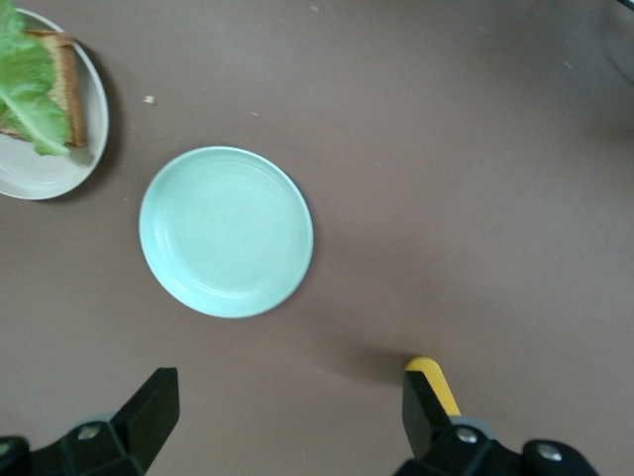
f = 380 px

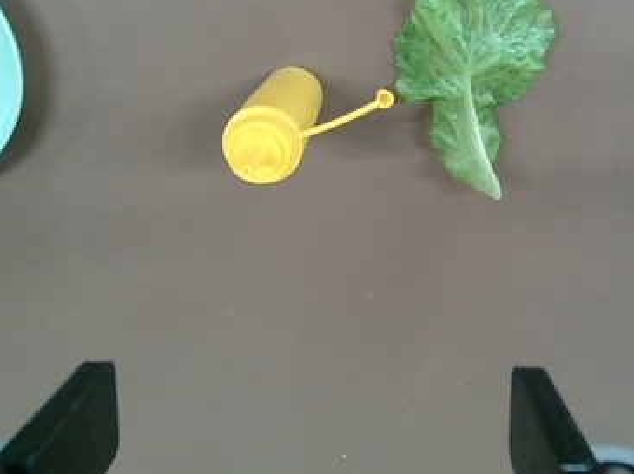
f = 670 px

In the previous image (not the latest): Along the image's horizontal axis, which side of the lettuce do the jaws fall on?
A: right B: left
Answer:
A
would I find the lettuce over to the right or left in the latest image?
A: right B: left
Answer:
A
